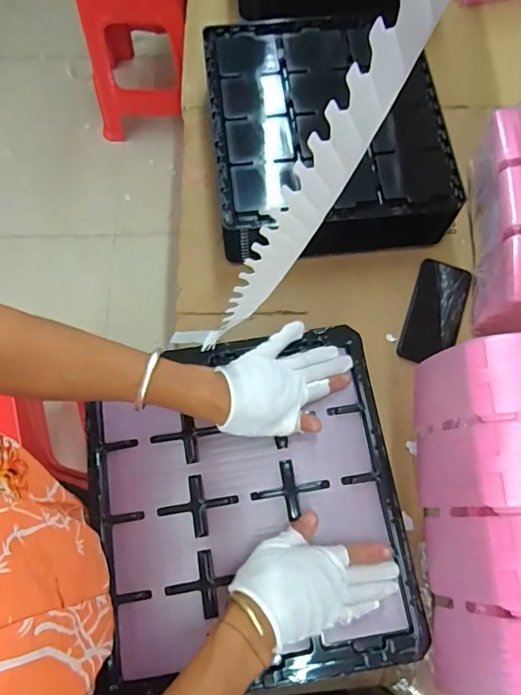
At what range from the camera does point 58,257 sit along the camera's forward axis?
1.64m

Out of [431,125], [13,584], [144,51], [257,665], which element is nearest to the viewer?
[13,584]

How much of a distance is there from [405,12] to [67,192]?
1716mm

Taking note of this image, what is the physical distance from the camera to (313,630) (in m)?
0.43

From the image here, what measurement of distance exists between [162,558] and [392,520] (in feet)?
0.83

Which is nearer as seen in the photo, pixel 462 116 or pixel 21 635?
pixel 21 635

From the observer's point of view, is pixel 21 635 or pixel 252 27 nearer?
pixel 21 635

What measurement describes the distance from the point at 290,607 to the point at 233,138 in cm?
62.3

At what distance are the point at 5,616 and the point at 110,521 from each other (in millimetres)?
270

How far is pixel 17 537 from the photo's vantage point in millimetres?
281

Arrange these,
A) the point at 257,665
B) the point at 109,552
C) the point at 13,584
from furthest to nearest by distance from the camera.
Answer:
1. the point at 109,552
2. the point at 257,665
3. the point at 13,584

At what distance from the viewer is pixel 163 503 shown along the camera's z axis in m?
0.52

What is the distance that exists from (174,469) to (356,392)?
231mm

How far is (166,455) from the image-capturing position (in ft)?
1.78

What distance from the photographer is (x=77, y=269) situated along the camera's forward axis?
64.88 inches

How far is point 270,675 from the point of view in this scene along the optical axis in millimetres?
459

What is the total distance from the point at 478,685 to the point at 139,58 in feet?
7.00

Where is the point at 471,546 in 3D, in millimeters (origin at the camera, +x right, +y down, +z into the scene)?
(190, 180, 416)

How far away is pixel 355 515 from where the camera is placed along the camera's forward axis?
0.52 meters

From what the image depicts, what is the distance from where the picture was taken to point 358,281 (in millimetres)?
740

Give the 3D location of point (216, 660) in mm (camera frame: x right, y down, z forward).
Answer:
(-35, 255, 368)

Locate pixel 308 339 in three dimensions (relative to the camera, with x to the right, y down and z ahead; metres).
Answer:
(0.059, -0.008, 0.585)

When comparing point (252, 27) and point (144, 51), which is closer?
point (252, 27)
